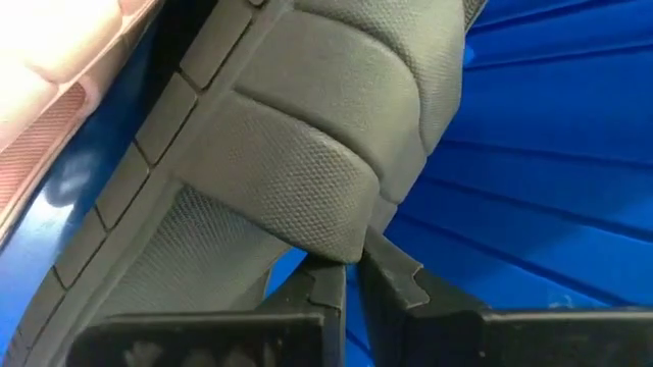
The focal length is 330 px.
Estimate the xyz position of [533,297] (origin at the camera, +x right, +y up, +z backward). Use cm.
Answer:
(10.2, -5.6, -16.2)

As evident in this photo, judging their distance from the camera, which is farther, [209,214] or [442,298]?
[209,214]

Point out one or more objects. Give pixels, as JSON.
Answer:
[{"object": "pink slide", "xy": [61, 61]}]

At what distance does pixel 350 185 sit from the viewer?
0.080 m

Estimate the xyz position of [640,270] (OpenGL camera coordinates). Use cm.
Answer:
(13.1, -3.7, -13.7)

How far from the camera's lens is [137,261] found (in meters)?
0.084

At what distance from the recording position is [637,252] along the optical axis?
0.140 meters

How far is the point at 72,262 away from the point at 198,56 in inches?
2.64

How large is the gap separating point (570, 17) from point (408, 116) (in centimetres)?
10.6

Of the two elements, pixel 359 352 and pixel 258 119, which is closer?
pixel 258 119

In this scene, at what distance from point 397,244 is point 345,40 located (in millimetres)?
182

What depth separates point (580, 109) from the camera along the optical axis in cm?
16.8

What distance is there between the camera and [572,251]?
0.515ft

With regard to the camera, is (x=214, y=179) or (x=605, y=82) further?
(x=605, y=82)

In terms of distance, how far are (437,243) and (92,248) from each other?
18.5cm

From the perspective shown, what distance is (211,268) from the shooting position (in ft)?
0.321

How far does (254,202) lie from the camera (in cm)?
7.8

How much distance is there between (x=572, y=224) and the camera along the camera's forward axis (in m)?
0.161
